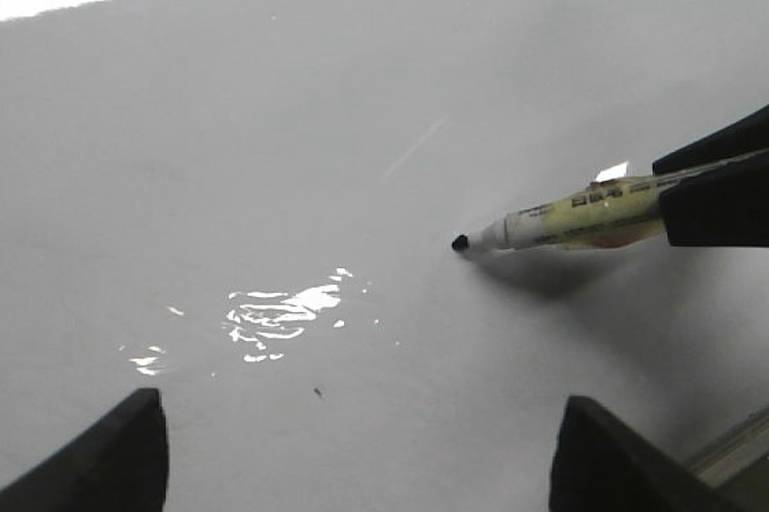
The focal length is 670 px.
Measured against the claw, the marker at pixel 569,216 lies right.
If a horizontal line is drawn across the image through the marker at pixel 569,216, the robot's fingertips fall below it.
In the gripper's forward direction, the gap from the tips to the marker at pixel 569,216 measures 12.9 centimeters.
